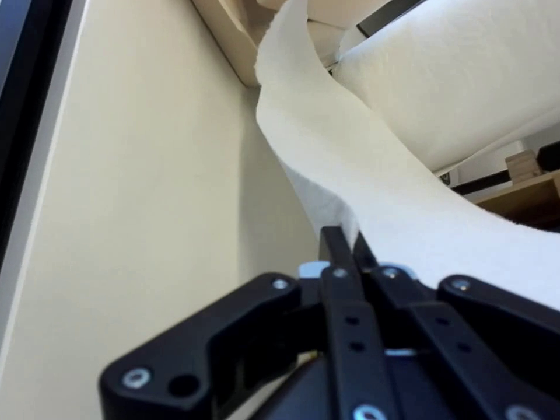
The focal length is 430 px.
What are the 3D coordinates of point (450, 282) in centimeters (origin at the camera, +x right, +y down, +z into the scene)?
(4.8, 2.0, 12.3)

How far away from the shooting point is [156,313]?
9.44 inches

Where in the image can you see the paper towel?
(410, 221)

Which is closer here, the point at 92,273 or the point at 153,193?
the point at 92,273

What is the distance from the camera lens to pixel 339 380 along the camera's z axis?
0.250ft

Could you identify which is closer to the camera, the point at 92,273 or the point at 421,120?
the point at 92,273

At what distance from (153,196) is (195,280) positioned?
0.059m

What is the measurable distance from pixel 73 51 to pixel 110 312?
0.165 meters

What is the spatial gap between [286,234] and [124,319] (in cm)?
16.0

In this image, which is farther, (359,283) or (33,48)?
(33,48)

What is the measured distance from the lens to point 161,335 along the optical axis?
9.8 cm

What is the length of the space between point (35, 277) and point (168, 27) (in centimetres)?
22.9

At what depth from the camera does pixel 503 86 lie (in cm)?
41.5

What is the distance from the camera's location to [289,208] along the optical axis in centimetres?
36.6

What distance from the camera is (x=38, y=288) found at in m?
0.198

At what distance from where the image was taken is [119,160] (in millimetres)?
258

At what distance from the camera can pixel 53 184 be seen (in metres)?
0.222

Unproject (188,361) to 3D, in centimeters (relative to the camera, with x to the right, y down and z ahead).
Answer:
(-1.9, 3.2, 9.0)
